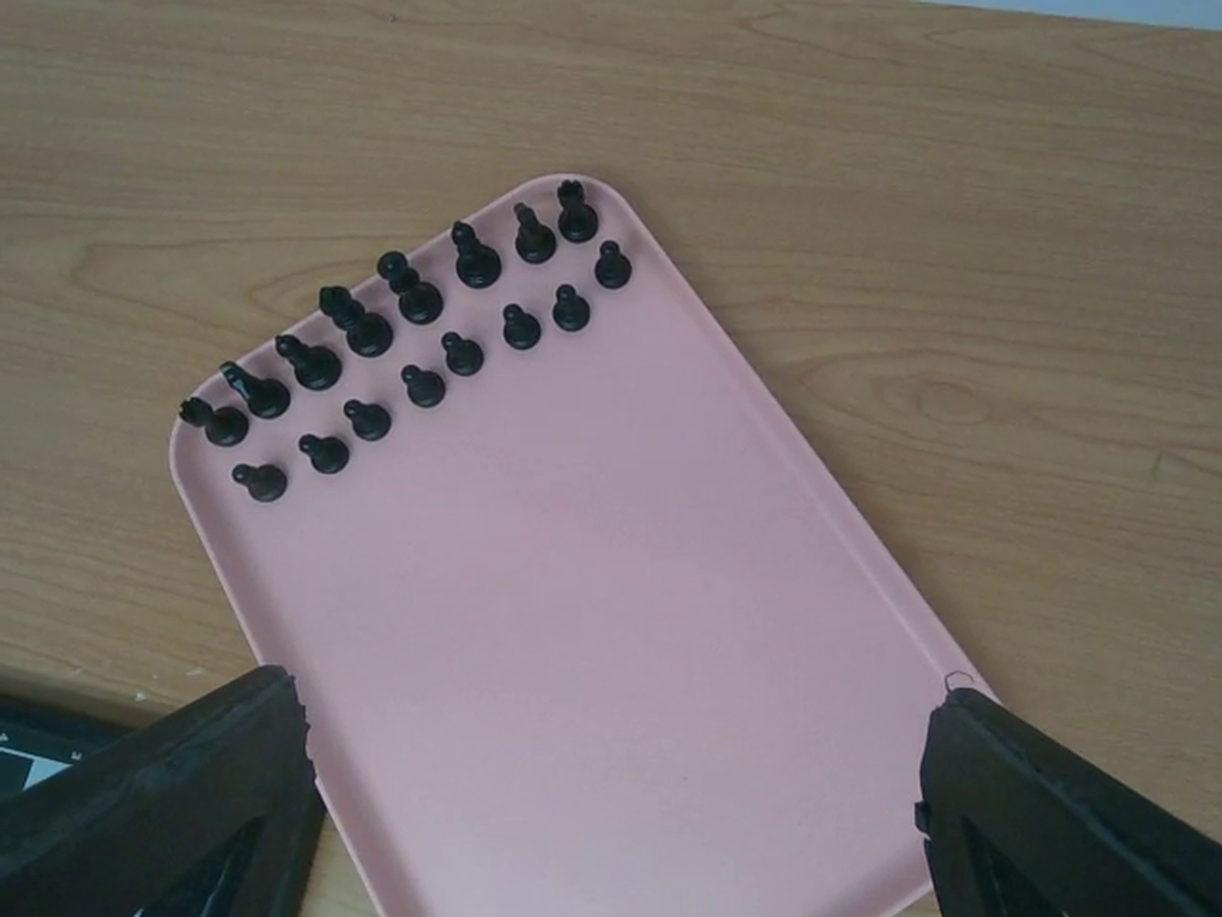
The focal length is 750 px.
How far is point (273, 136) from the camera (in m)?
0.358
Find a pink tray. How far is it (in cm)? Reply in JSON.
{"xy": [617, 667], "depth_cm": 28.2}
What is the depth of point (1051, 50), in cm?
32.8
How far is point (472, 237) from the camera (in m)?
0.312
